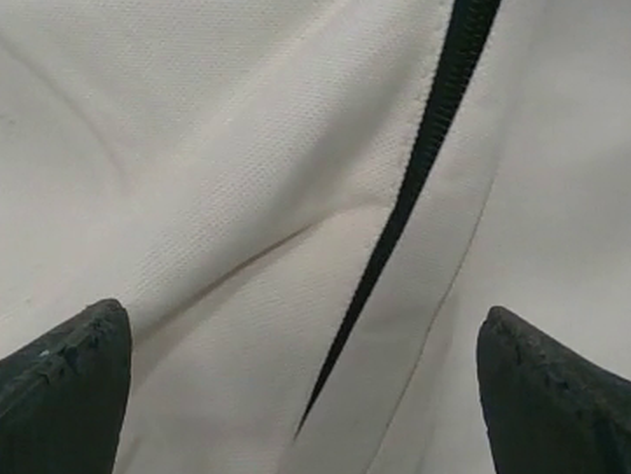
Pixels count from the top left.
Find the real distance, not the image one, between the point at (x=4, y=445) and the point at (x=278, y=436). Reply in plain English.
Going straight from the point at (x=4, y=445) to the point at (x=278, y=436) covers 100 millimeters.
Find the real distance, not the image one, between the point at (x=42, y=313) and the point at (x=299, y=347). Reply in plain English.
Going straight from the point at (x=42, y=313) to the point at (x=299, y=347) covers 63 millimeters.
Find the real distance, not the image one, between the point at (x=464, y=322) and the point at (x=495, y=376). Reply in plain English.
Going straight from the point at (x=464, y=322) to the point at (x=495, y=376) covers 63 millimeters.
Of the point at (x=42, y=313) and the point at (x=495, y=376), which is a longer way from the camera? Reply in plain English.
Comparing how far the point at (x=42, y=313) and the point at (x=495, y=376) are from the camera, the farther is the point at (x=42, y=313).
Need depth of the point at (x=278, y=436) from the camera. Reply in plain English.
Along the camera's viewing axis, the point at (x=278, y=436) is 183 millimeters out.
